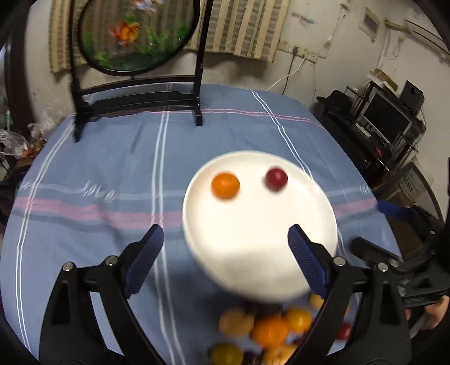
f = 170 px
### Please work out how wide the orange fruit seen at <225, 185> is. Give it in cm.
4.5

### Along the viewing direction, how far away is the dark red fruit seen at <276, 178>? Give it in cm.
28.1

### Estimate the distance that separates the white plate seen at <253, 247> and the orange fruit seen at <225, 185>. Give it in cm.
10.1

